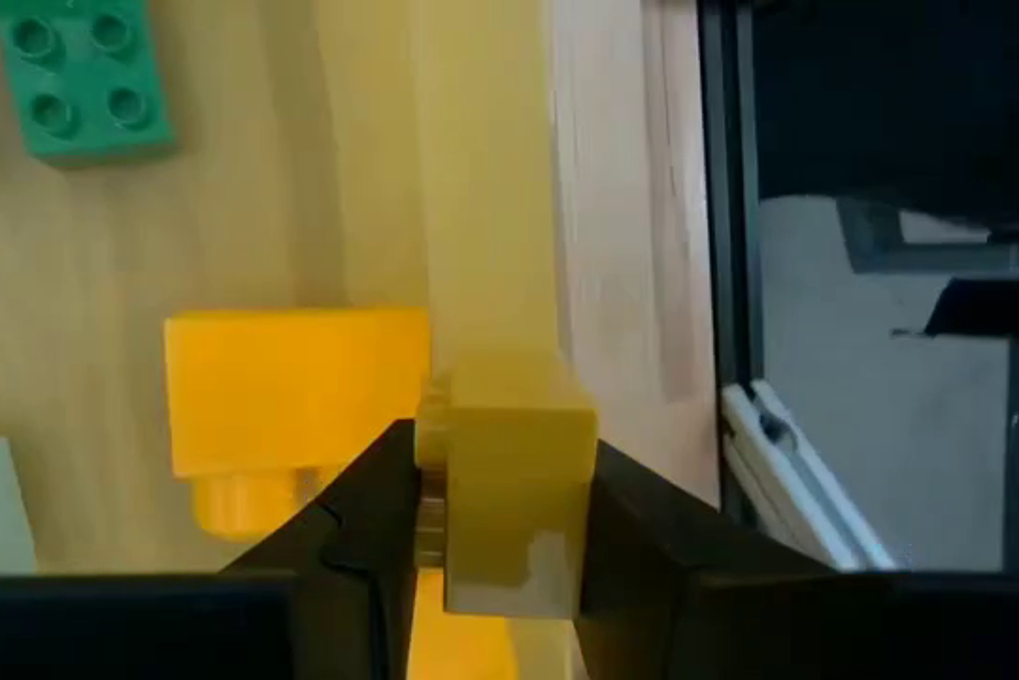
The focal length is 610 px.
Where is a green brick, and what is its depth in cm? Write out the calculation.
Position in the image: (91, 102)
Endpoints: (14, 90), (154, 59)
Size in the image = sqrt((154 - 14)**2 + (90 - 59)**2) = 143 px
Physical size ~ 3.1 cm
Distance = focal length * physical size / size in the image = 610 * 3.1 / 143 = 13.2 cm
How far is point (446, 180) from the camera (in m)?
0.185
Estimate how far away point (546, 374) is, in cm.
9.6
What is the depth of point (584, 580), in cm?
8.4
